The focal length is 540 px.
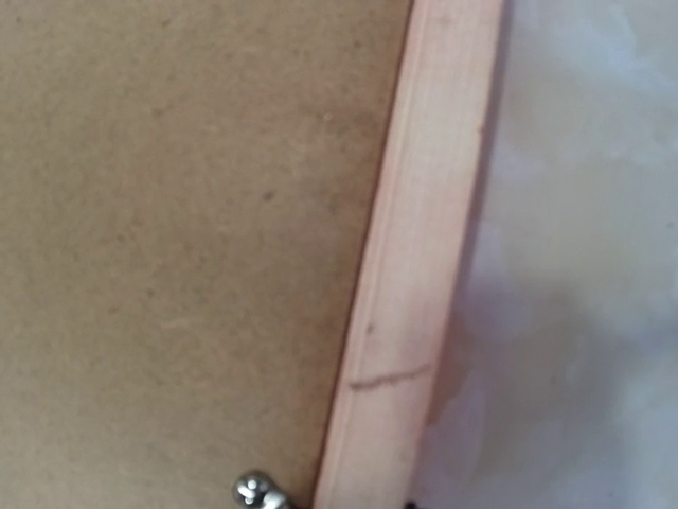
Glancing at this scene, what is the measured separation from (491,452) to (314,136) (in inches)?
2.85

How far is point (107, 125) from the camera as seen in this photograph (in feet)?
0.361

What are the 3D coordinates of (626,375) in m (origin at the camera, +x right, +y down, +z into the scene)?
(0.060, 0.025, 0.101)

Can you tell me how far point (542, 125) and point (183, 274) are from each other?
7.8 centimetres

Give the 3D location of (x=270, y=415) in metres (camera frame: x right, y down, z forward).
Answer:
(-0.012, 0.030, 0.099)

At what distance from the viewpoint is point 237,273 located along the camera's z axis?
0.330ft

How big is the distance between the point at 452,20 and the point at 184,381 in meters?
0.084

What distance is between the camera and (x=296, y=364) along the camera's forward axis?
99mm

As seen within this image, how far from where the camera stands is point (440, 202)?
9.2 centimetres

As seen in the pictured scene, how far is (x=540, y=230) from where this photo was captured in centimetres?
10.4

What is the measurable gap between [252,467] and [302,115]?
0.069 m

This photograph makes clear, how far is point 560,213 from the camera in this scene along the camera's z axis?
10.4 centimetres

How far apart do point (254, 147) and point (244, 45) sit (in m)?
0.023

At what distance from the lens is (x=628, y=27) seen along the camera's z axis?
0.104 metres

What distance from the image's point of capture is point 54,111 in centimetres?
11.1

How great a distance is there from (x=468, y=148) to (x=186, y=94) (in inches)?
2.31

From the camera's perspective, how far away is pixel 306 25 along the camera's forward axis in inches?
4.20

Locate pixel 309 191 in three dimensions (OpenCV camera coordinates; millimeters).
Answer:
(-5, -12, 103)
